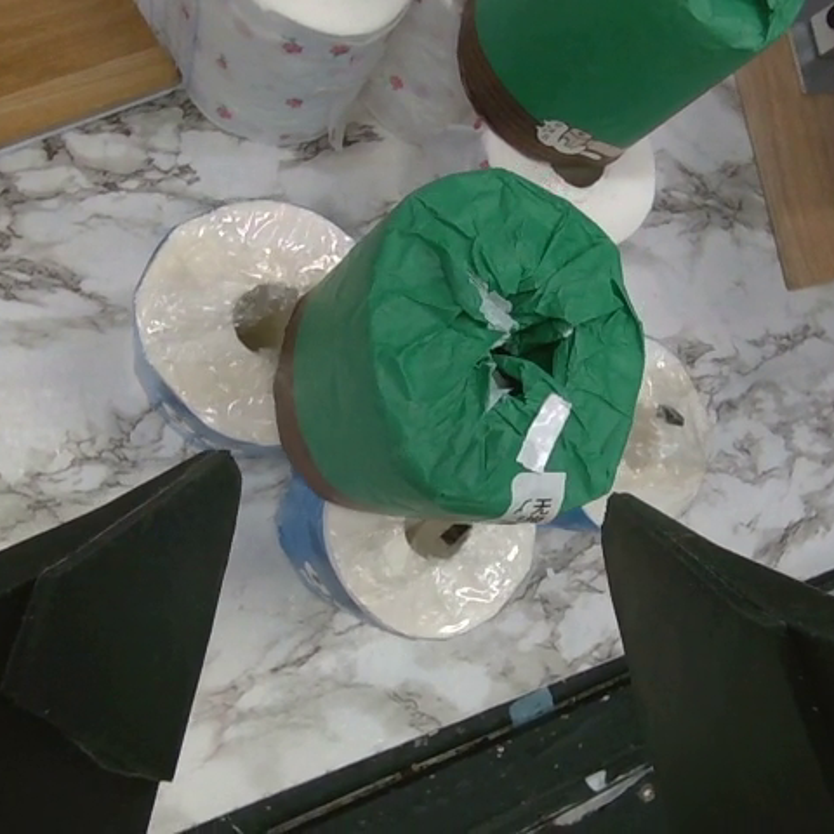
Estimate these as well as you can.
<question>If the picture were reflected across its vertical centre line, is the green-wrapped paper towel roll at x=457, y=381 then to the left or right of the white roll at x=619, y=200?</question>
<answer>Right</answer>
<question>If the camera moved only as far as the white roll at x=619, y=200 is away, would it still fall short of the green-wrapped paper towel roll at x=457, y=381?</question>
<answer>No</answer>
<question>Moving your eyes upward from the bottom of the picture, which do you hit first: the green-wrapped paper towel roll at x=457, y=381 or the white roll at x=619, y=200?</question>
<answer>The green-wrapped paper towel roll</answer>
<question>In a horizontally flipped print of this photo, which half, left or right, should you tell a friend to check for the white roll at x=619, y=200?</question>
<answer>Left</answer>
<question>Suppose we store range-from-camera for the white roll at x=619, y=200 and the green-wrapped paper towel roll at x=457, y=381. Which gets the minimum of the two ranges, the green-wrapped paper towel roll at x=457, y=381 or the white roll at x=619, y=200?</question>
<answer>The green-wrapped paper towel roll</answer>
